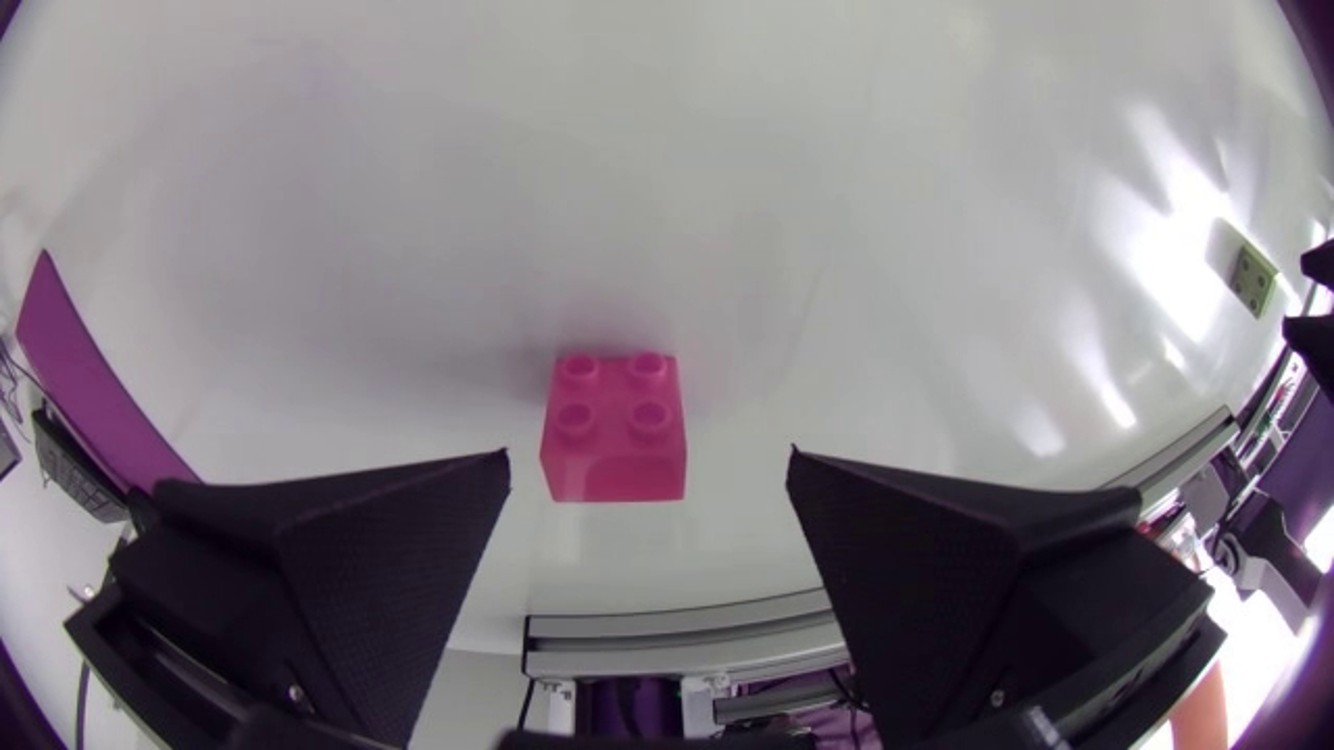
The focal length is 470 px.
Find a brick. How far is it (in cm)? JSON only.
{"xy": [615, 423], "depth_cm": 10.3}
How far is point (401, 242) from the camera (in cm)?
9.8
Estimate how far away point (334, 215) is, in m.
0.092
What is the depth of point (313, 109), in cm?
7.6
